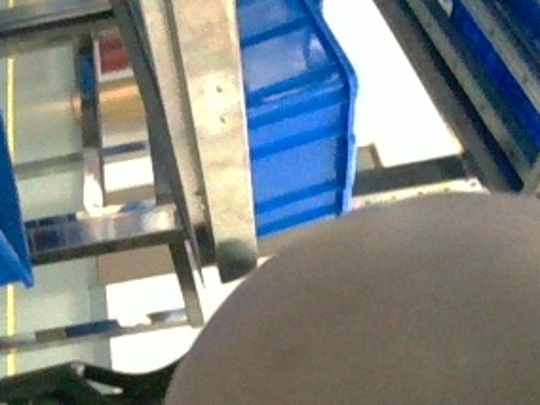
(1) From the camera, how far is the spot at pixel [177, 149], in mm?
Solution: 1033 mm
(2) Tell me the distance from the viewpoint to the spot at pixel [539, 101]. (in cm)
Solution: 130.0 cm
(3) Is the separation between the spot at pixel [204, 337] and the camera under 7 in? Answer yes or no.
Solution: yes
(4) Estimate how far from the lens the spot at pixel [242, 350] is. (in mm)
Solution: 78 mm
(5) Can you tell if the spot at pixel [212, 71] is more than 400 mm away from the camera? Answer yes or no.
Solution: yes
